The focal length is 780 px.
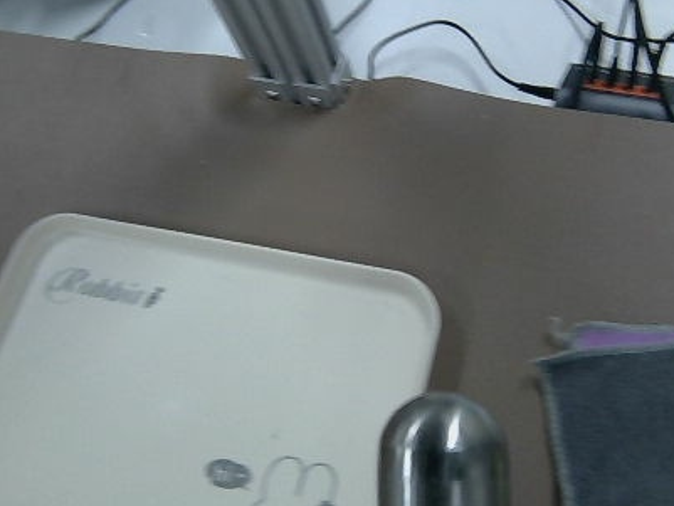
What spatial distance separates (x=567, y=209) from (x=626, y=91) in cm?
15.7

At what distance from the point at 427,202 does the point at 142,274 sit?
0.653 ft

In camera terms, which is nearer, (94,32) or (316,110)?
(316,110)

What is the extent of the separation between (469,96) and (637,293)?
0.581 feet

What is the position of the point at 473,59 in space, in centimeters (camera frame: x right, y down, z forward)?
(12.0, -17.0, 67.6)

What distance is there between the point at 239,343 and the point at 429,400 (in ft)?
1.239

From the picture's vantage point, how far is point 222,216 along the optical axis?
540 mm

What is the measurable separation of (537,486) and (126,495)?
0.783ft

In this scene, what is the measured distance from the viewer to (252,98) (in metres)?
0.575

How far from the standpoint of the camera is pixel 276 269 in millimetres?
509

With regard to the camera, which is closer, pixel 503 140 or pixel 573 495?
pixel 573 495

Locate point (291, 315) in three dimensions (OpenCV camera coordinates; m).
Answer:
(-0.028, 0.039, 0.493)

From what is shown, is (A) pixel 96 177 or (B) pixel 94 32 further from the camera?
(B) pixel 94 32

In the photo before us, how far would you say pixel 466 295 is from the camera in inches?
18.52

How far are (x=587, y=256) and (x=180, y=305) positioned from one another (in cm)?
26.1

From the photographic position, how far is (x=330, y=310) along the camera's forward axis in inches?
19.20

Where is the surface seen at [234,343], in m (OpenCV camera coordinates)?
(-0.064, 0.057, 0.494)

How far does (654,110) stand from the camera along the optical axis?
56.3cm

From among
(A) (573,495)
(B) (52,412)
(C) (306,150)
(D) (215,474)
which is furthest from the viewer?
(C) (306,150)

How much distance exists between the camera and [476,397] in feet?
1.450

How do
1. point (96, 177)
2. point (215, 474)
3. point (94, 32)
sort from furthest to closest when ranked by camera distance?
point (94, 32)
point (96, 177)
point (215, 474)

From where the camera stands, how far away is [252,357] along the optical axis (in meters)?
0.487

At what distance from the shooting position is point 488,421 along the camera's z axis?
12.6cm
